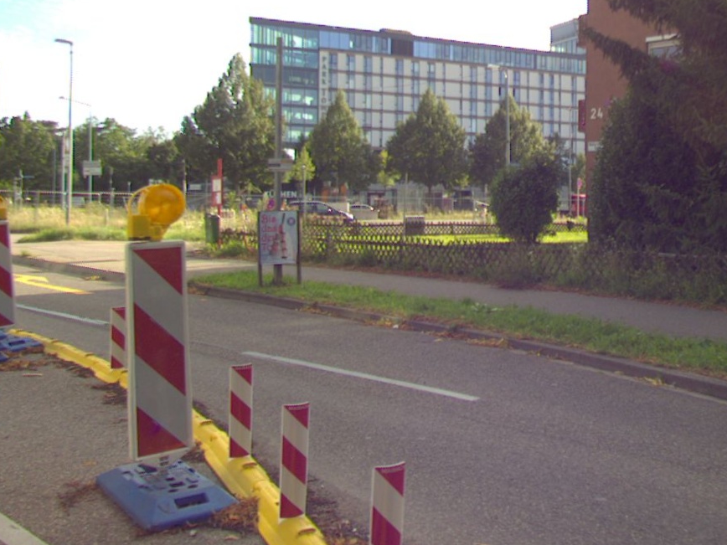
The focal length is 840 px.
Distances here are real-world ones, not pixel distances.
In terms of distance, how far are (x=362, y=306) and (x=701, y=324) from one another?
443 cm

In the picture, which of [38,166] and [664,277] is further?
[664,277]

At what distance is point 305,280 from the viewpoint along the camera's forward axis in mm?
15767

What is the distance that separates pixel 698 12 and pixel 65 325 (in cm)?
1046

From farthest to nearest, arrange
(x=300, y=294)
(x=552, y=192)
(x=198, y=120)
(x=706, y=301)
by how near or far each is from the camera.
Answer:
(x=198, y=120) → (x=552, y=192) → (x=300, y=294) → (x=706, y=301)

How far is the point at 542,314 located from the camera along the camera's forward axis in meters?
9.60

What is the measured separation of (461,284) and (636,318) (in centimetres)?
459

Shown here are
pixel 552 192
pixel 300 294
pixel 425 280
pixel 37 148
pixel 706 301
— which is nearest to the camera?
pixel 37 148

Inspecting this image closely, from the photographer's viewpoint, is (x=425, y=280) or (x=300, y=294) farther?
(x=425, y=280)

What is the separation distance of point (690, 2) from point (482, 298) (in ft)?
23.1

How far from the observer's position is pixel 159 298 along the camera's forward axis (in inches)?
549

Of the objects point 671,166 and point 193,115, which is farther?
point 193,115

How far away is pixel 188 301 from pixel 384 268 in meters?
4.48

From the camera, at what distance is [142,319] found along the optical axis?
37.0ft

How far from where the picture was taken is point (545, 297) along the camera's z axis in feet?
40.1

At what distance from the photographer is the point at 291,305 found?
487 inches

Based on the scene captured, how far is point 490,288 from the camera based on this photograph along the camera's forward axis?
1354 cm

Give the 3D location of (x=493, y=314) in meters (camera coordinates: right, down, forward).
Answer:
(1.59, 0.49, 10.09)

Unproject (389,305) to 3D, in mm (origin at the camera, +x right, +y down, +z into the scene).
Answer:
(364, 422, 11212)

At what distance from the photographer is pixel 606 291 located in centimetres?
1206

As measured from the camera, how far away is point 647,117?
17.6 meters

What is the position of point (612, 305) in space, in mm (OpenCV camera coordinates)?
(3411, 447, 11175)

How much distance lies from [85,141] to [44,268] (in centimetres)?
1167
